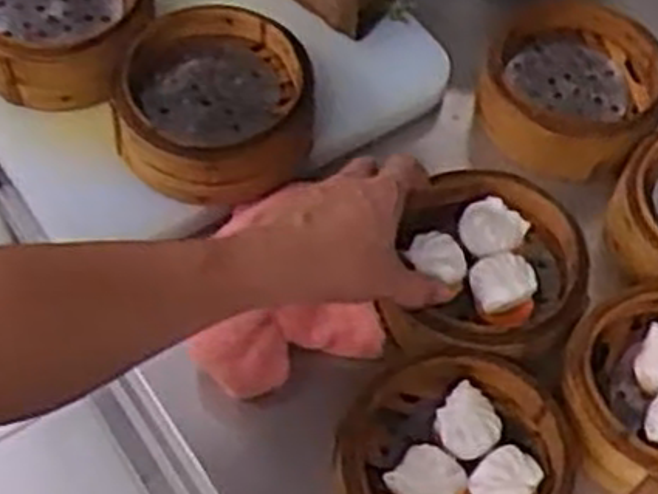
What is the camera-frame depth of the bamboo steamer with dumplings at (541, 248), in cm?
78.4
